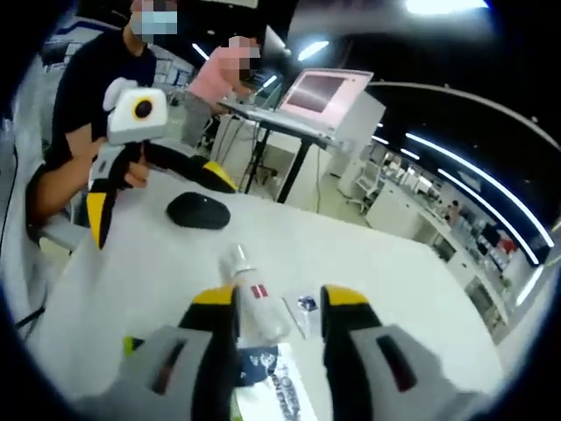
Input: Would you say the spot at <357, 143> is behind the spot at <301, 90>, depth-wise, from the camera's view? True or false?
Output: true
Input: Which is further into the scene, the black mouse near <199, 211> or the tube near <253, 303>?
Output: black mouse
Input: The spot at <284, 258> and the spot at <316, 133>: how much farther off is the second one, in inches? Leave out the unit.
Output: 5.7
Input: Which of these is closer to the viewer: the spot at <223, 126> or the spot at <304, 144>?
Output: spot at <304, 144>
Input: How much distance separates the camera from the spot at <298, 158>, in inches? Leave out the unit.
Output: 27.0
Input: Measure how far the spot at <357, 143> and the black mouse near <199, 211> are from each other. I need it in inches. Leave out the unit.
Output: 189.1
